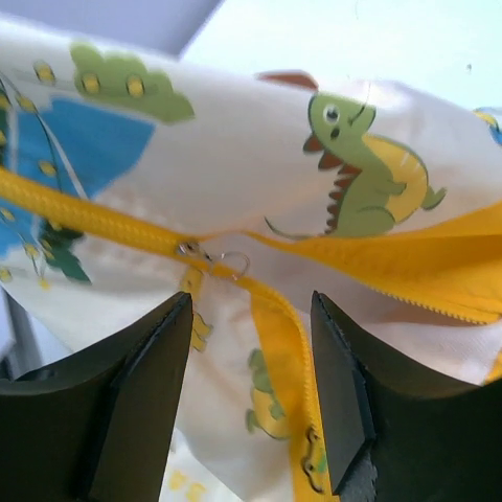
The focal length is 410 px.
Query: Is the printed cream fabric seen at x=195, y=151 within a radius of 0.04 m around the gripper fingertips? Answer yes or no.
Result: No.
